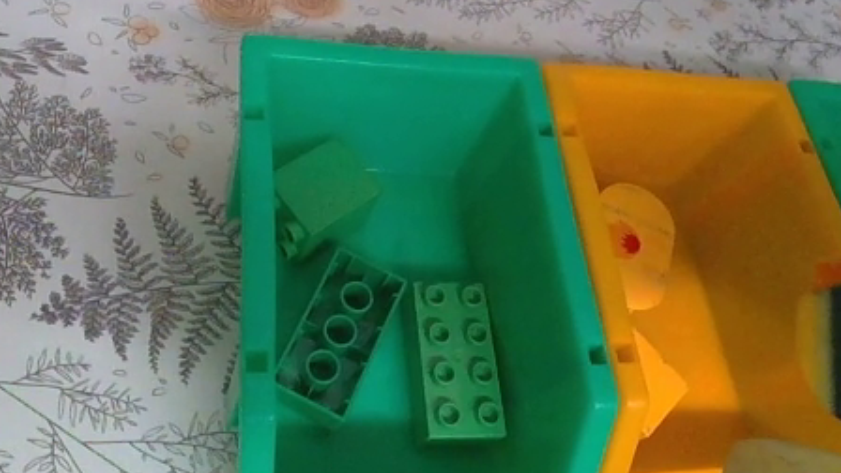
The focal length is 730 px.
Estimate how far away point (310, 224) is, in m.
0.292
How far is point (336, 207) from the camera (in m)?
0.298
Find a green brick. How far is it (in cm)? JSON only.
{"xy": [351, 308], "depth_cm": 30.2}
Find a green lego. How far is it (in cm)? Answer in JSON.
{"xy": [458, 398], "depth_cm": 28.4}
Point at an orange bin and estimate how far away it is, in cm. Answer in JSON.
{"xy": [721, 151], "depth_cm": 34.1}
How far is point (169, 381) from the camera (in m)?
0.286
